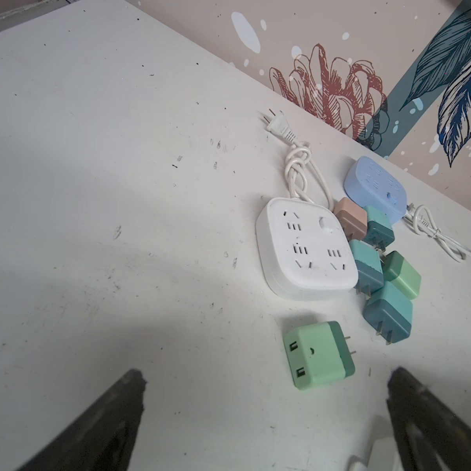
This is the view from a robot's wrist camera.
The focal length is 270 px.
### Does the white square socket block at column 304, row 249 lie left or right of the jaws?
Right for the white square socket block at column 304, row 249.

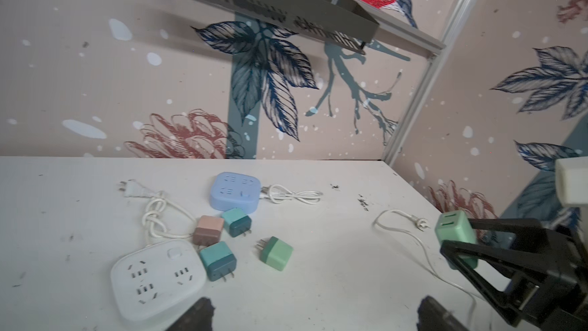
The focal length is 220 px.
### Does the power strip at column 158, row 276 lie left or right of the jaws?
Left for the power strip at column 158, row 276.

